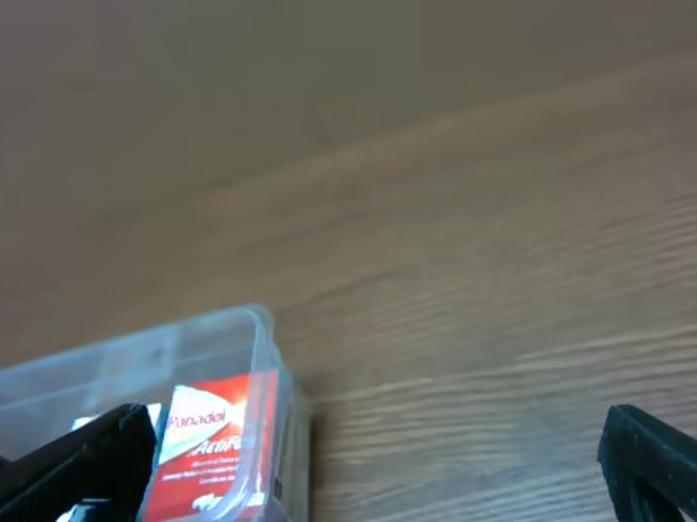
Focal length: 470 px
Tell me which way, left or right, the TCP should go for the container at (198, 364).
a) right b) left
b
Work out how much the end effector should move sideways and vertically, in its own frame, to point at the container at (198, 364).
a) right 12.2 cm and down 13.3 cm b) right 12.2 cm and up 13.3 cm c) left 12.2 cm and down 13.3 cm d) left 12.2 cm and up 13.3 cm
c
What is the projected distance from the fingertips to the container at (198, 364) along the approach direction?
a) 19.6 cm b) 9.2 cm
a
